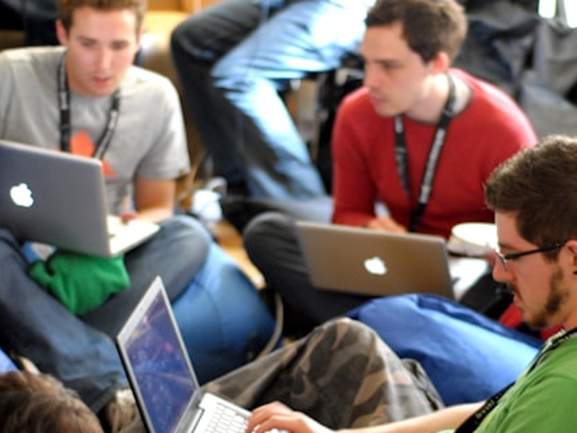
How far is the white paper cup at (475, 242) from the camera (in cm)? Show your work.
Edges: (448, 240), (497, 240)
Actual span ≈ 11.6 cm
Apparent span = 497 - 448 = 49 px
Focal length ≈ 1180 px
Depth = focal length · actual span / apparent span = 1180 · 11.6 / 49 = 279.3 cm
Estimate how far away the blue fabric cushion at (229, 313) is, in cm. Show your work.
Edges: (209, 250), (260, 354)
Actual span ≈ 30.8 cm
Apparent span = √((260 - 209)² + (354 - 250)²) = 116 px
Depth = focal length · actual span / apparent span = 1180 · 30.8 / 116 = 313.3 cm
